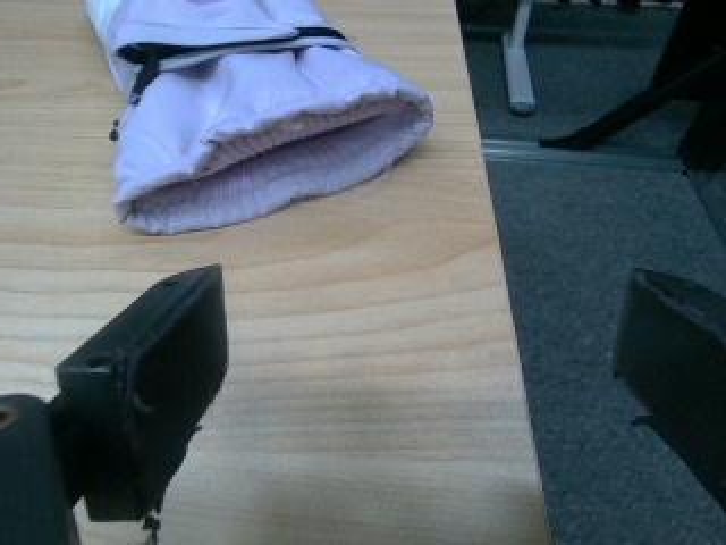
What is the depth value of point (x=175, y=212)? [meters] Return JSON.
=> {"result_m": 0.170}
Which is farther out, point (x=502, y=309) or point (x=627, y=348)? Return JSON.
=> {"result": "point (x=502, y=309)"}
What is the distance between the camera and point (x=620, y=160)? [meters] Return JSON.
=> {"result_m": 1.283}
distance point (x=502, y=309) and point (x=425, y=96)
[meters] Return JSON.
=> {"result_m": 0.084}
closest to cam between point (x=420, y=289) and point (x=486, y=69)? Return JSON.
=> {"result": "point (x=420, y=289)"}
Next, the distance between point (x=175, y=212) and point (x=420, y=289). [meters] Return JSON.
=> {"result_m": 0.087}
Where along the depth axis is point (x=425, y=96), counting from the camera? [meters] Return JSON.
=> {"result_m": 0.181}
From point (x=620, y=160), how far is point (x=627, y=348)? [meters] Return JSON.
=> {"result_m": 1.386}
